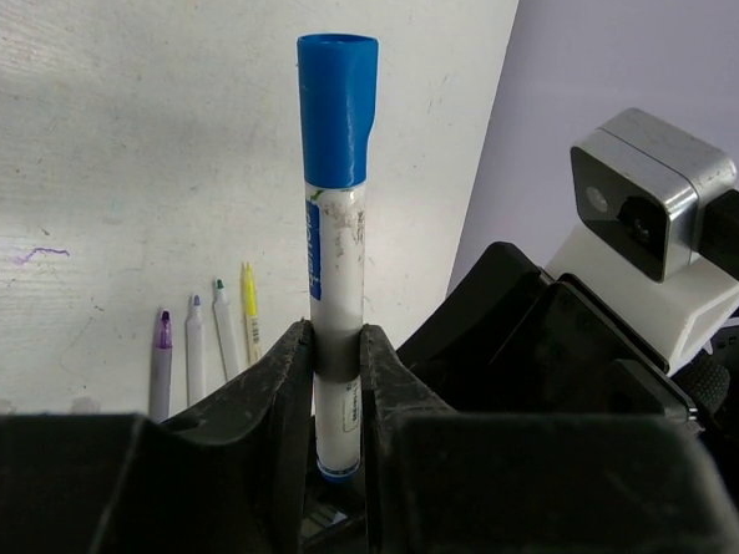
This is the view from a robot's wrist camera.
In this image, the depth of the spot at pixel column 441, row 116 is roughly 58.7 cm.
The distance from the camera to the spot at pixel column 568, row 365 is 16.9 cm.
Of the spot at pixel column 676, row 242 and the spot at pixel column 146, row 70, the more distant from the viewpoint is the spot at pixel column 146, row 70.
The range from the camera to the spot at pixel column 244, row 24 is 32.1 cm.
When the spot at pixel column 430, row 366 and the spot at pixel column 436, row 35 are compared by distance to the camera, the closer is the spot at pixel column 430, row 366.
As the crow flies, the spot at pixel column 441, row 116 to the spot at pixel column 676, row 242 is 48.0 cm.
